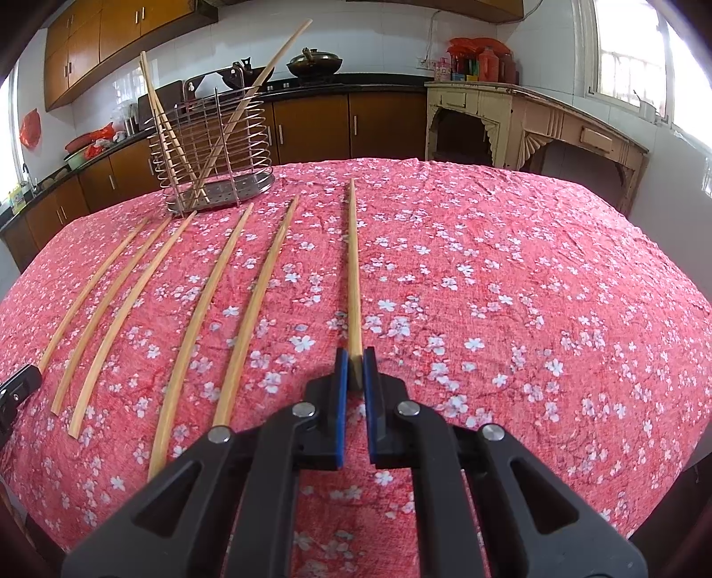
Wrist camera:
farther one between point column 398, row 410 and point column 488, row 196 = Point column 488, row 196.
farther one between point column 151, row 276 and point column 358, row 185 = Point column 358, row 185.
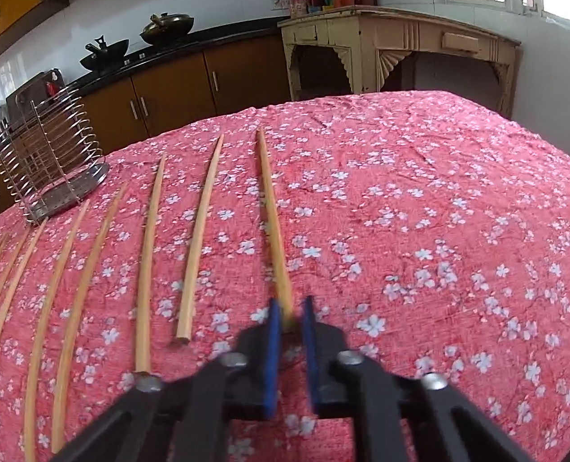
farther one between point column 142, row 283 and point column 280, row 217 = Point column 280, row 217.
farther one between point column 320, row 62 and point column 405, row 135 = Point column 320, row 62.
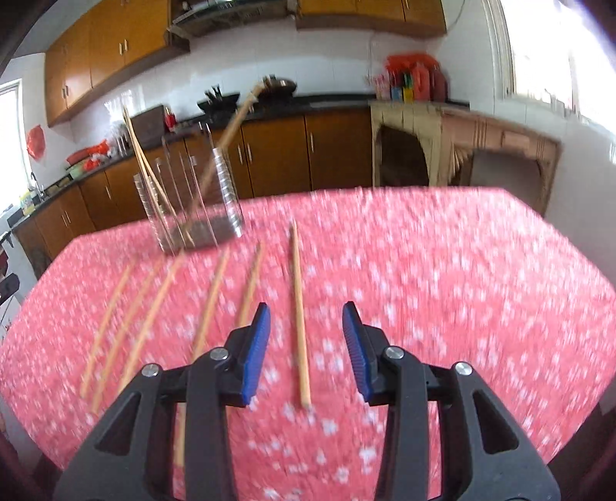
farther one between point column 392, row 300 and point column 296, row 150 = Point column 296, row 150.
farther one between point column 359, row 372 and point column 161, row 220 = Point column 161, row 220.
